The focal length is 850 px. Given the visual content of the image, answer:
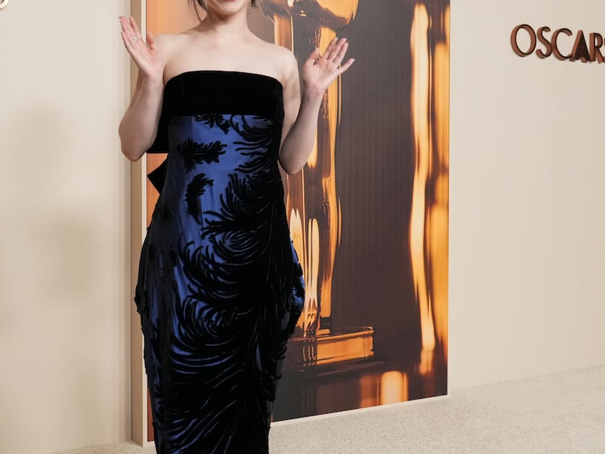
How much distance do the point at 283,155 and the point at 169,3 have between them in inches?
48.4

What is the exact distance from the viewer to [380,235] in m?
3.78

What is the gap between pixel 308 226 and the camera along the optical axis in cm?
358

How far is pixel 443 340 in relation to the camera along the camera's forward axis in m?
4.00

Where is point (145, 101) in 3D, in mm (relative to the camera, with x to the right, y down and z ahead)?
(-359, -287, 1926)

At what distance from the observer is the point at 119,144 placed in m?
3.25

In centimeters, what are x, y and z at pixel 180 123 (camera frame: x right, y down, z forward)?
(-28, -24, 195)

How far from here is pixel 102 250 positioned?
3153 millimetres

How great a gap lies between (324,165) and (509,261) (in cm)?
121

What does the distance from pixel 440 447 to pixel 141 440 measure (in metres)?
1.13

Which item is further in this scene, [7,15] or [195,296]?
[7,15]

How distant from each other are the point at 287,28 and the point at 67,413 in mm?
1741

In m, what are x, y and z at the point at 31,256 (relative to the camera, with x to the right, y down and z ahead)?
(-0.98, 0.11, 3.01)

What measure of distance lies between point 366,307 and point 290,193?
2.08 feet

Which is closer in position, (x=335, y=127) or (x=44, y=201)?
(x=44, y=201)

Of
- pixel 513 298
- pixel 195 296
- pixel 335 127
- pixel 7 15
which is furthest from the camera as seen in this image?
pixel 513 298

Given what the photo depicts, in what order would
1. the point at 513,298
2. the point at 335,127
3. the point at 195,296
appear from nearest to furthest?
1. the point at 195,296
2. the point at 335,127
3. the point at 513,298

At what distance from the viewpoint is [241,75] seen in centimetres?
196

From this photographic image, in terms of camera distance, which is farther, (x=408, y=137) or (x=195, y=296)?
(x=408, y=137)

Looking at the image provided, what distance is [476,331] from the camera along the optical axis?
13.7ft

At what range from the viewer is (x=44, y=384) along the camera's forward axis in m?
3.06

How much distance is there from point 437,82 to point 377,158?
0.49 metres

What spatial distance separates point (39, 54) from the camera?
299 cm
